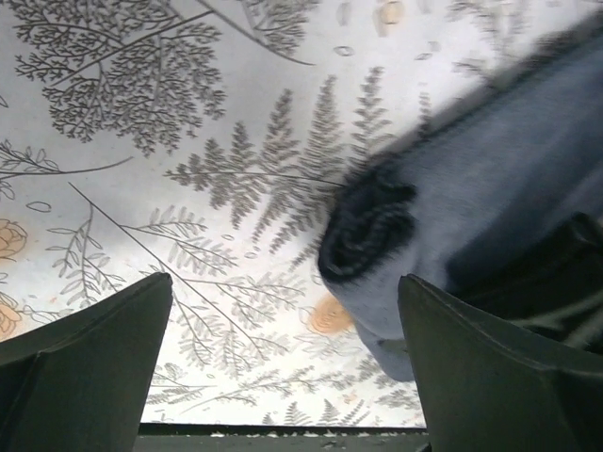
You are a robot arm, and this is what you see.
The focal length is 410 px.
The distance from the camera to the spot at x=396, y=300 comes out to 20.6 centimetres.
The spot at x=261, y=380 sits 25.3 centimetres from the camera.
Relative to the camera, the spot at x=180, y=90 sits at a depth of 13.2 centimetres.
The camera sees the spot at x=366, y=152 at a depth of 17.9 centimetres.
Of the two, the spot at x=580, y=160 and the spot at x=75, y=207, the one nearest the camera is the spot at x=75, y=207.
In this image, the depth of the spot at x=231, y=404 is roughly 25.5 centimetres.
